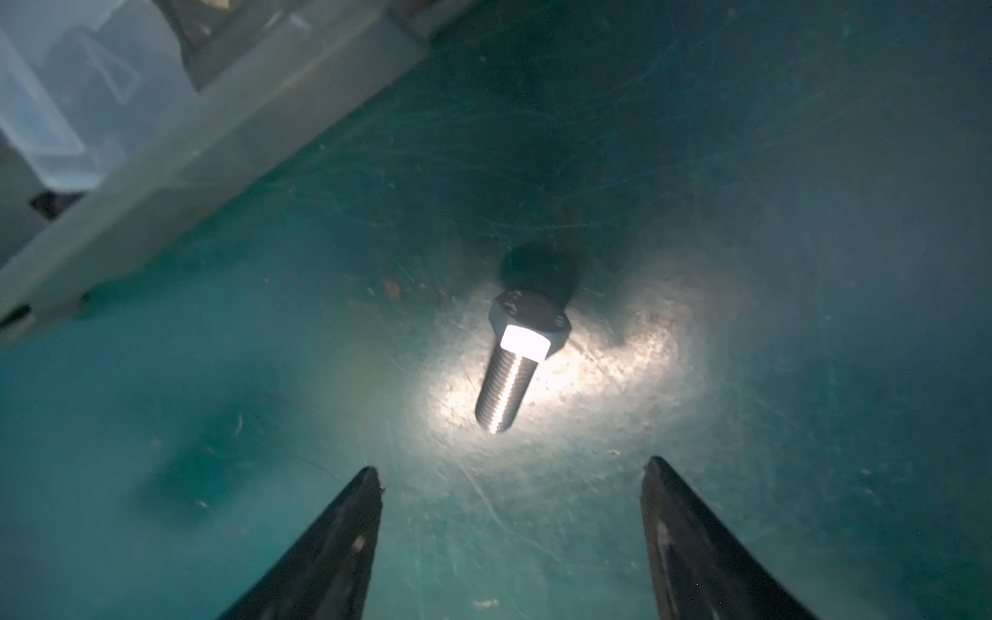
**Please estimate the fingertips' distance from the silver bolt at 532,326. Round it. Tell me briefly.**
I estimate 0.05 m.

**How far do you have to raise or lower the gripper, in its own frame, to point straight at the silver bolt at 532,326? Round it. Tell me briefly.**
It's 0.03 m up in the gripper's frame.

